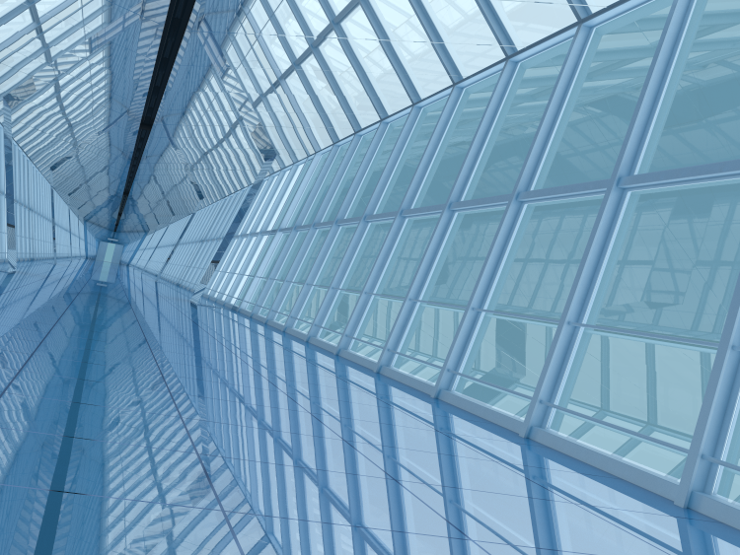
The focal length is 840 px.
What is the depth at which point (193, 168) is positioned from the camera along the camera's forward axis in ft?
88.1

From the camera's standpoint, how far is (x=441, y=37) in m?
10.5

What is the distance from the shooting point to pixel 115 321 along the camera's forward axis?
1173cm

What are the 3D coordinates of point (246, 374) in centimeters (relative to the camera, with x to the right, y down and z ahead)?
(-115, 85, 831)

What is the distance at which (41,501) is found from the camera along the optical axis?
3.15 meters

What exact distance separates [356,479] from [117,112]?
14341mm

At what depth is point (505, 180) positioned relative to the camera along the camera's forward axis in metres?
34.8

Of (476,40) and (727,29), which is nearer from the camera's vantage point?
(476,40)

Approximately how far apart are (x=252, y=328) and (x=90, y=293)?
14.5 feet

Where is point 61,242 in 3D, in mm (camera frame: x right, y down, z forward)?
(-20910, -2338, 57822)

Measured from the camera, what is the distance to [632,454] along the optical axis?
4014 centimetres

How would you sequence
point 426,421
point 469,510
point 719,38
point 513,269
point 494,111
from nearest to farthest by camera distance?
point 469,510
point 426,421
point 494,111
point 513,269
point 719,38

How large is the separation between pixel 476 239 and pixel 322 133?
14.3 metres

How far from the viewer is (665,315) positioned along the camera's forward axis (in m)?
41.2

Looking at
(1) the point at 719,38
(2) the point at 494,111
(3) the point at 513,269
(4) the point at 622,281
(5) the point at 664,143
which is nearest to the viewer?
(2) the point at 494,111

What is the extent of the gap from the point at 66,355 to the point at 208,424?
97.7 inches

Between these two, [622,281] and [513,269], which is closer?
[513,269]

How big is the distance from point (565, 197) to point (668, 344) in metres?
34.7

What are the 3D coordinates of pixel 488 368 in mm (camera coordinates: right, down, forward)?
(4323, 3092, 32980)

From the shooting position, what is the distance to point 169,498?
11.5 ft

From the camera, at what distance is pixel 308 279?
56.2ft

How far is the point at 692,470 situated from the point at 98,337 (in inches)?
235

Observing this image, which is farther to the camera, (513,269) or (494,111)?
(513,269)
